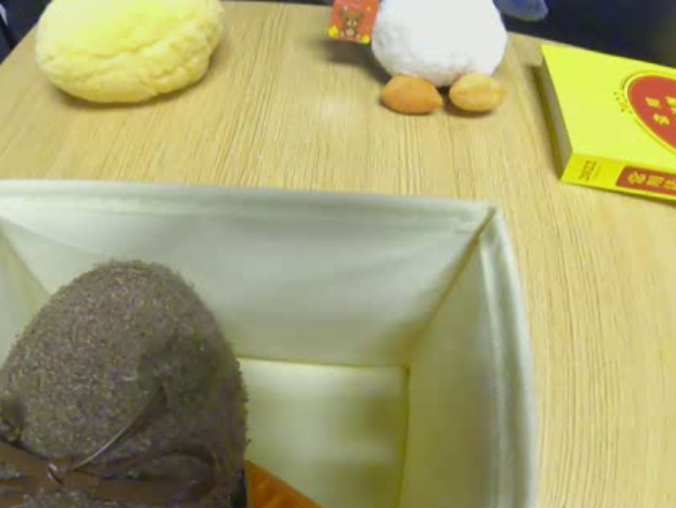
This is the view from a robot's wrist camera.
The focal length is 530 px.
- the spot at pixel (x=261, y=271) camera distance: 21.2 cm
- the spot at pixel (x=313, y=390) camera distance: 28.5 cm
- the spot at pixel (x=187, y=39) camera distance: 38.4 cm
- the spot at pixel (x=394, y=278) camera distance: 21.3 cm
